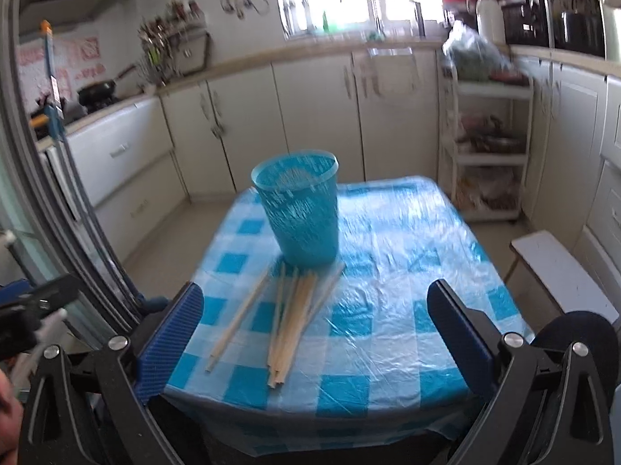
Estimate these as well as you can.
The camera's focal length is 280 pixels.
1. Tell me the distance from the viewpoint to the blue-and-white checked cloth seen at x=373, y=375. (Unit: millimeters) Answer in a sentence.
The camera is separated from the blue-and-white checked cloth seen at x=373, y=375 by 255 millimeters.
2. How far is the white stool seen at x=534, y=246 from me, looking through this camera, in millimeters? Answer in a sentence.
The white stool seen at x=534, y=246 lies at roughly 609 millimeters from the camera.
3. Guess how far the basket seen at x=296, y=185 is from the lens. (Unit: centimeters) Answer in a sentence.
The range from the camera to the basket seen at x=296, y=185 is 34.8 centimeters.
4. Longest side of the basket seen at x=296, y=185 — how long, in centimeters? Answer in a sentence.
At full length, the basket seen at x=296, y=185 measures close to 18.2 centimeters.
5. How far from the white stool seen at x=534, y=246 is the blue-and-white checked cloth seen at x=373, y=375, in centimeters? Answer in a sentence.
The distance from the blue-and-white checked cloth seen at x=373, y=375 to the white stool seen at x=534, y=246 is 68.5 centimeters.
